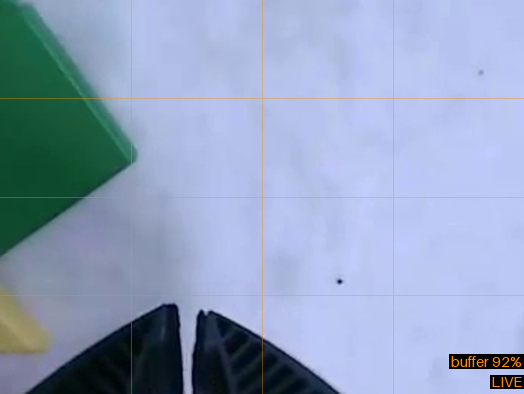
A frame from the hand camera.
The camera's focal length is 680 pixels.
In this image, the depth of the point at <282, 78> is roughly 4.9in.
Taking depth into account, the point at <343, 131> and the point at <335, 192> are 0.4in apart.
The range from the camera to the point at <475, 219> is 5.2in.
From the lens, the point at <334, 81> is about 4.9in away.
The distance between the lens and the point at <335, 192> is 5.1in.
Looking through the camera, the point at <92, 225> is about 4.9in away.
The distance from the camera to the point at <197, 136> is 4.9in.
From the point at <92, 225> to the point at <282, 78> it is 1.7in.
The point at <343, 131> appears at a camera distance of 5.0in.
